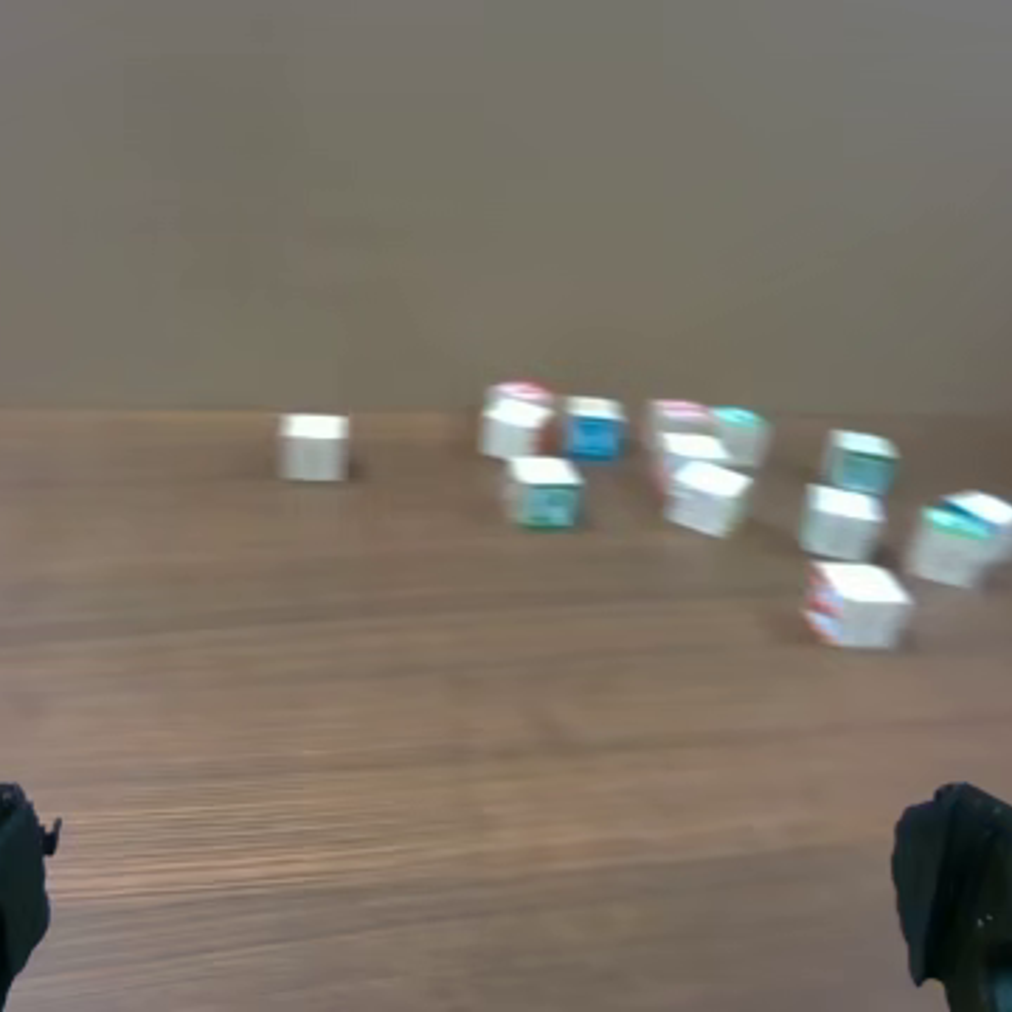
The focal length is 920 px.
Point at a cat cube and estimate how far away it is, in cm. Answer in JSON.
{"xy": [861, 453], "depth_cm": 57.5}
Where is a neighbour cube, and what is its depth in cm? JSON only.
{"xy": [543, 482], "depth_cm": 50.3}
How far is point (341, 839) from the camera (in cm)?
31.4
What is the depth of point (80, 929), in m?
0.274
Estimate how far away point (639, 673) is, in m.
0.407
